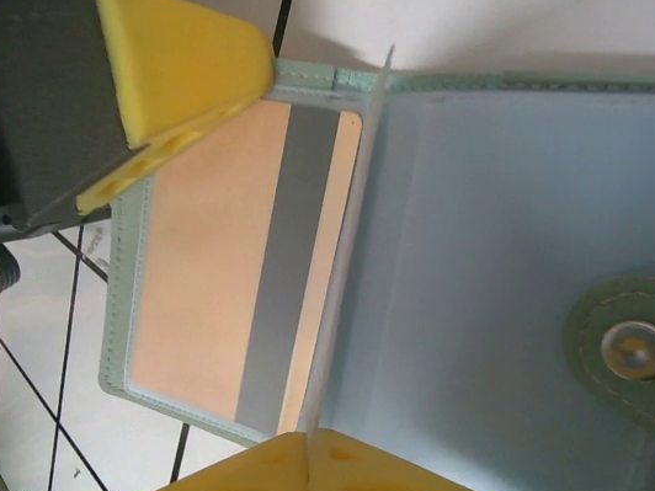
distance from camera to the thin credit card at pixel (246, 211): 130 mm
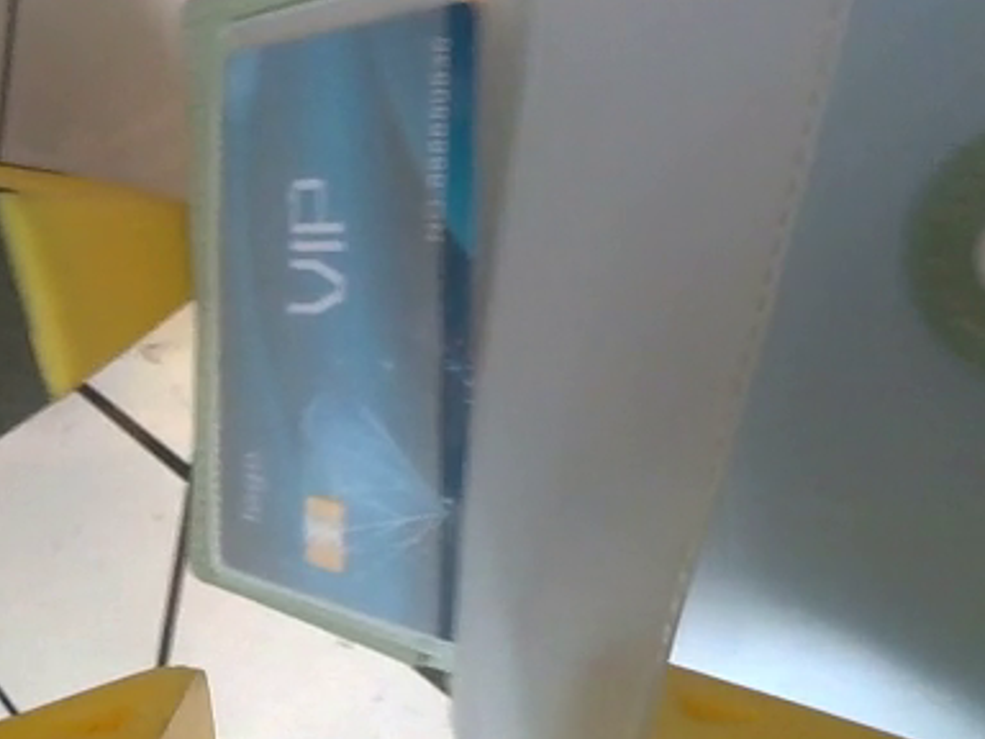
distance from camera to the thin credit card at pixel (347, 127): 148 mm
